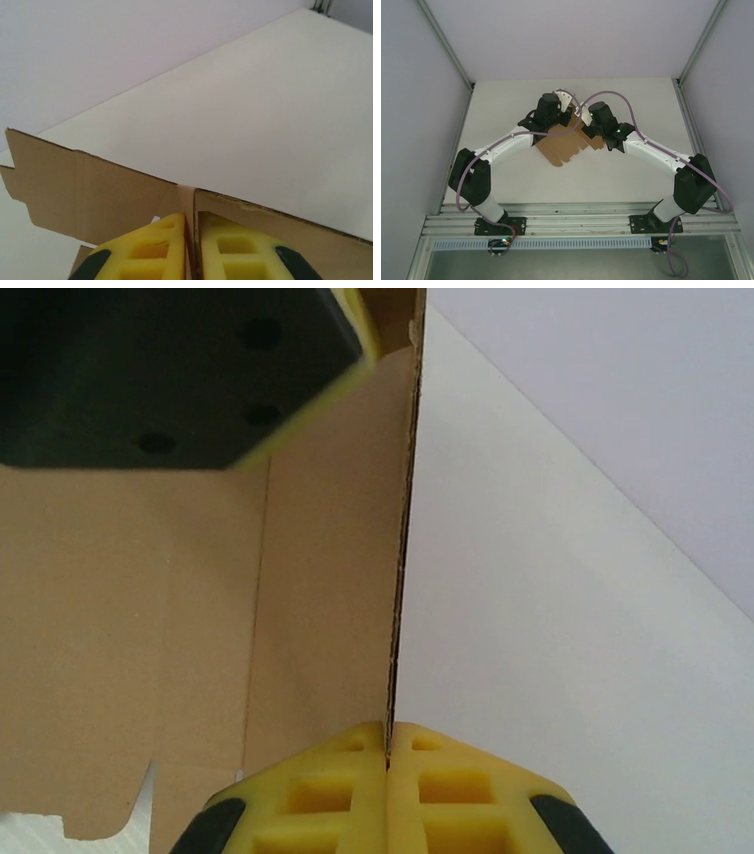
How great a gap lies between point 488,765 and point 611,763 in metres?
0.318

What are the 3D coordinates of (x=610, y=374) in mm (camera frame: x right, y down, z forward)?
(206, -176, 409)

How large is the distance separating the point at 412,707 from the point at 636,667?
0.207m

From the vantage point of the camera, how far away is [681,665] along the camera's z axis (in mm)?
395

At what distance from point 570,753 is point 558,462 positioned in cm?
26.7

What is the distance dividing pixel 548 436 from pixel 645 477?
100mm

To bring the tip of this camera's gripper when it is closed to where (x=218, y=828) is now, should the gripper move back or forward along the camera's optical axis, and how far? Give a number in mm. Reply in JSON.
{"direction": "back", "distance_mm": 37}

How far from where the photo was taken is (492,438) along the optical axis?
425mm

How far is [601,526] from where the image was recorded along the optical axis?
1.412 feet

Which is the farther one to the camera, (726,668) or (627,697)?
(726,668)

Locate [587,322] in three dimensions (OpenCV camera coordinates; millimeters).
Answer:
(180, -215, 396)

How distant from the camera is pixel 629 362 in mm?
393

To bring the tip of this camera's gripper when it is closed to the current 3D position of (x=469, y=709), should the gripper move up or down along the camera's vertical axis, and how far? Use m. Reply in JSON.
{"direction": "down", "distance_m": 0.058}

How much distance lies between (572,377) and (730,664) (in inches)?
11.97

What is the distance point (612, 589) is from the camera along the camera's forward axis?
402 millimetres

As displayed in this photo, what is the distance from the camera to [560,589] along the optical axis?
380 millimetres

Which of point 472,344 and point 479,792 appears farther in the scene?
point 472,344

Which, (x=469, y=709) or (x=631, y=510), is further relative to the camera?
(x=631, y=510)

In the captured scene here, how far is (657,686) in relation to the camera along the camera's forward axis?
14.78 inches

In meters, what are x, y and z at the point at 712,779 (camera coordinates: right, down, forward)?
(0.262, 0.165, 0.358)

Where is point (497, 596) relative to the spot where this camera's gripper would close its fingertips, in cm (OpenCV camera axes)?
(9.0, -1.6, 26.1)

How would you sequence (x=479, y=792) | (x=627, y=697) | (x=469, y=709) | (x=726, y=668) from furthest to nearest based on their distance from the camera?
(x=726, y=668) → (x=627, y=697) → (x=469, y=709) → (x=479, y=792)

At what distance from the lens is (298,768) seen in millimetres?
72

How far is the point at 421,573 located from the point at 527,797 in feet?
0.908

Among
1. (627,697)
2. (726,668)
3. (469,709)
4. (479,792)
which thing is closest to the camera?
(479,792)

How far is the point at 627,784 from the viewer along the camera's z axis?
12.92 inches

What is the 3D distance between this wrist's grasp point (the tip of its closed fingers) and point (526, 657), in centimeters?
27.2
